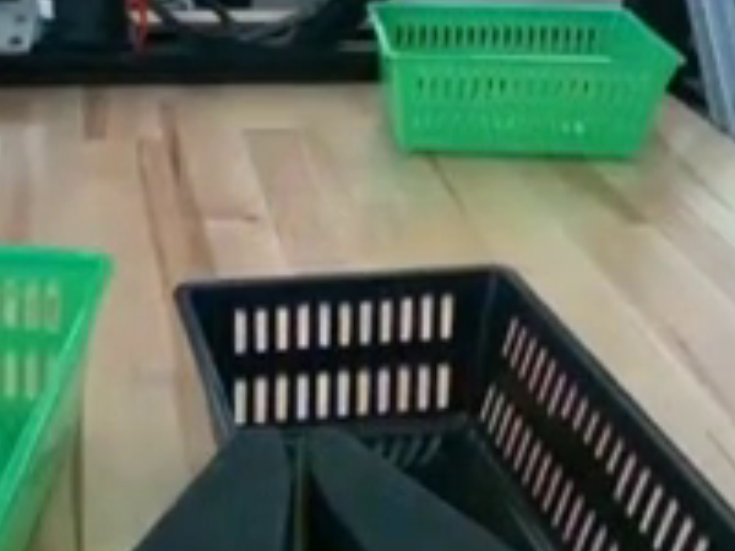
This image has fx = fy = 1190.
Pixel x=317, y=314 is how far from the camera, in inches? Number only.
17.4
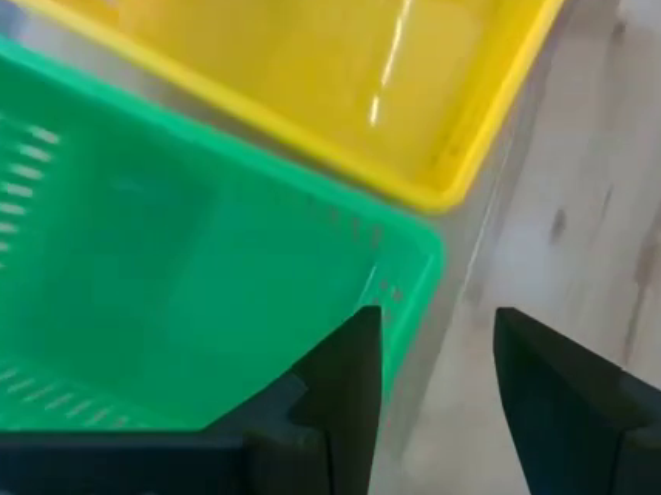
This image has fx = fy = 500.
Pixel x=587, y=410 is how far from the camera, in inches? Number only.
2.4
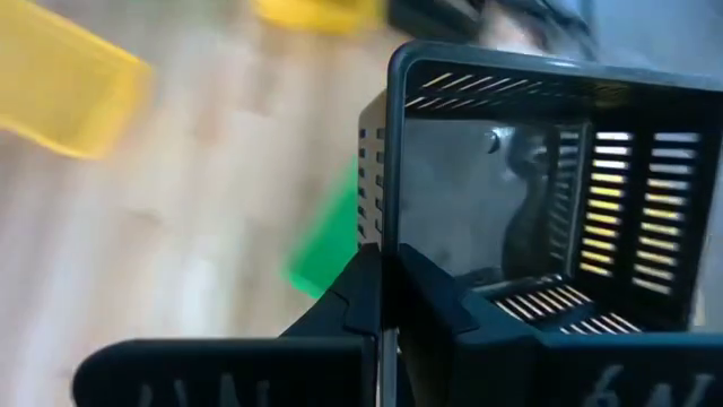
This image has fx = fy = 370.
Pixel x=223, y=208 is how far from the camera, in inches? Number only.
16.1
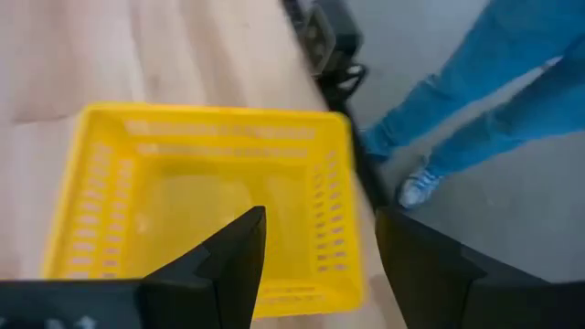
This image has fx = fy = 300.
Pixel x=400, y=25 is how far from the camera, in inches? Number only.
47.4
